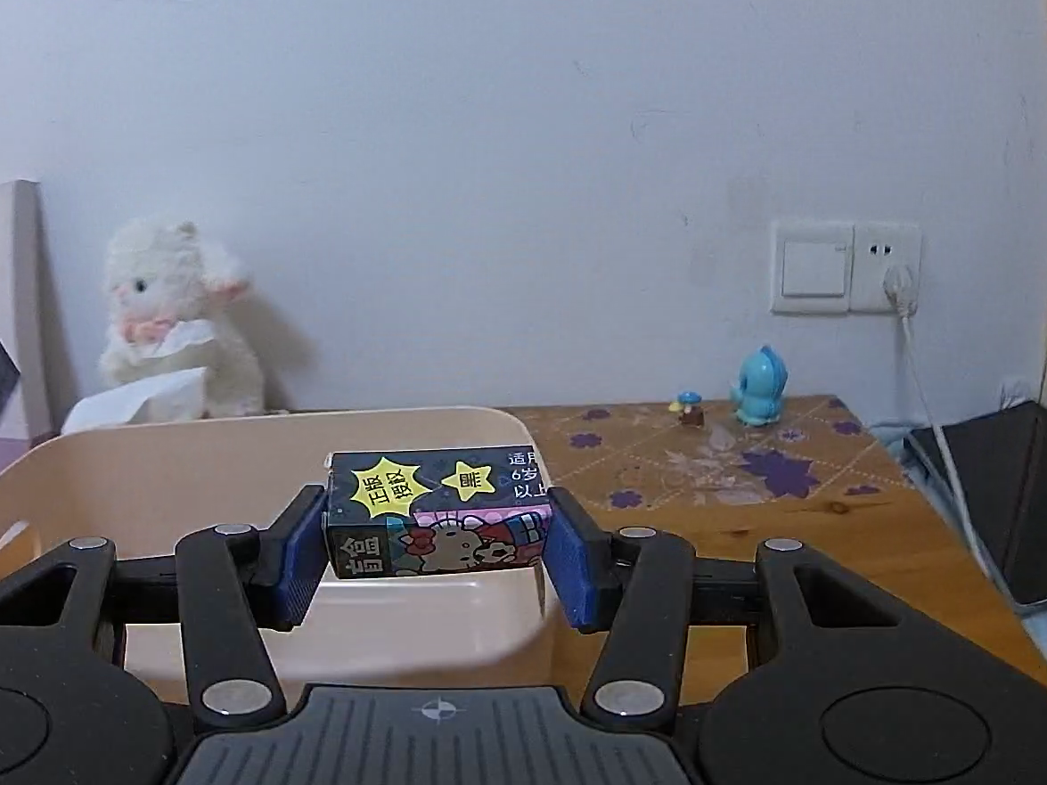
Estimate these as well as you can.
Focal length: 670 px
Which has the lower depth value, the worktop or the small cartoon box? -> Should be the small cartoon box.
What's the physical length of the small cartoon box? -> Probably 4.4 cm.
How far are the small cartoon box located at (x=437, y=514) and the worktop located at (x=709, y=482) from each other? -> About 41.7 cm.
